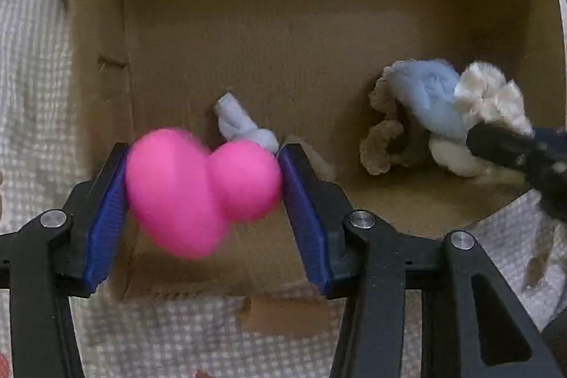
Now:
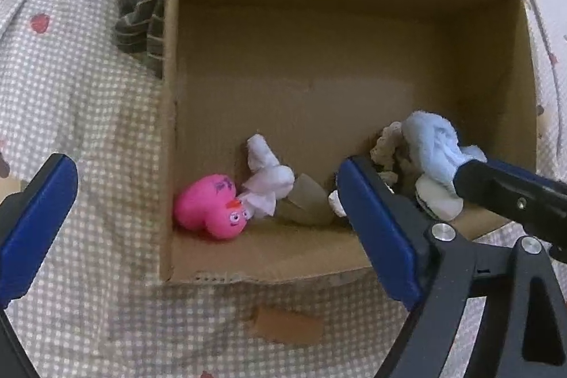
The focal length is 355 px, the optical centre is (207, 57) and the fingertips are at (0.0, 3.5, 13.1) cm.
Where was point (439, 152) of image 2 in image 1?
[439, 103]
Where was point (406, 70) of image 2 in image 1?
[407, 0]
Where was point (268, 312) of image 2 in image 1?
[262, 303]
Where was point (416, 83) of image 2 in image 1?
[421, 16]
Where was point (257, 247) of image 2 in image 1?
[236, 233]
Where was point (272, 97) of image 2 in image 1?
[244, 44]
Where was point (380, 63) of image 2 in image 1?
out of view
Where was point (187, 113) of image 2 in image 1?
[142, 75]
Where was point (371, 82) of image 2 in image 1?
[366, 16]
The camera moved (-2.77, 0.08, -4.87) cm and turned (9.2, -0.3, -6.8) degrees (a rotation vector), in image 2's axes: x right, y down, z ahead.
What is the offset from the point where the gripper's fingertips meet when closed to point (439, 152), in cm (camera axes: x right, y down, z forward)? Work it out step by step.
Same point in image 1: (439, 103)
Lens distortion: too large to triangulate
Depth by eye ≈ 21.0 cm
Right of the camera ≈ 16.8 cm
Down from the camera ≈ 6.8 cm
From the fingertips = (right, down, depth) − fingertips = (16.8, 6.8, 21.0) − (0.0, 3.5, 13.1) = (16.8, 3.3, 7.9) cm
Between the fingers? no
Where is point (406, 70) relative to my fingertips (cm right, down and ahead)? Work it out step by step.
Same point in image 1: (407, 0)
Lens distortion: too large to triangulate
Depth by eye ≈ 28.8 cm
Right of the camera ≈ 18.2 cm
Down from the camera ≈ 1.1 cm
From the fingertips = (right, down, depth) − fingertips = (18.2, 1.1, 28.8) − (0.0, 3.5, 13.1) = (18.2, -2.4, 15.7) cm
Between the fingers? no
